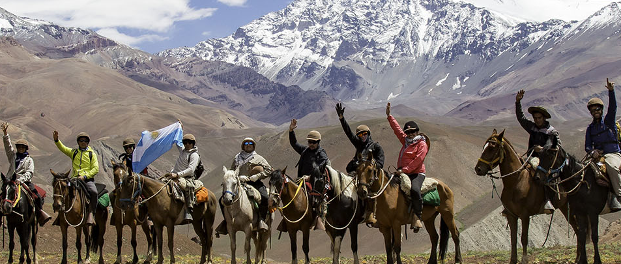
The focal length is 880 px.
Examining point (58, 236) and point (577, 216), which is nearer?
point (577, 216)

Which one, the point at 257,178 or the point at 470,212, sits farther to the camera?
the point at 470,212

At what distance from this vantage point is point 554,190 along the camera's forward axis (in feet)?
60.1

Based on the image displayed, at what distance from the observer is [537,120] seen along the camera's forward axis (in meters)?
18.4

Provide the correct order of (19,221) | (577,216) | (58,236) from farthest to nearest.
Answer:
(58,236) → (19,221) → (577,216)

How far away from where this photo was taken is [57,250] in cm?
5012

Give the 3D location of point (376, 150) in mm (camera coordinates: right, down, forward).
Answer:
(1461, 405, 19528)

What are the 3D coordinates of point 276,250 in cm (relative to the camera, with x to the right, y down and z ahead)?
(-227, 806, 6063)

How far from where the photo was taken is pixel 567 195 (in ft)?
60.5

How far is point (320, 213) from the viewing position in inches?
789

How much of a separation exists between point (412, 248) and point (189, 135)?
35.8 meters

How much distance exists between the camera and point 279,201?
20702 millimetres

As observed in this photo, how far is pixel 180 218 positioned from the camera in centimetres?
2175

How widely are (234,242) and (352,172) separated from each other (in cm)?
322

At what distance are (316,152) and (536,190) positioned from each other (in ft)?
17.0

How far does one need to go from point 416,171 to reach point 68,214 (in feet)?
28.4

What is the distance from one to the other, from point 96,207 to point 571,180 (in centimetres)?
1171

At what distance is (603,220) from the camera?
5540cm

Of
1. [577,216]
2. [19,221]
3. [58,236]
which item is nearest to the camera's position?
[577,216]

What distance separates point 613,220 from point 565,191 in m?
41.1

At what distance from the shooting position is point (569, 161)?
18285mm

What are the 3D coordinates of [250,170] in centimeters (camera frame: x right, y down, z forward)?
(-144, 93, 2161)

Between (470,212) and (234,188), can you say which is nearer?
(234,188)
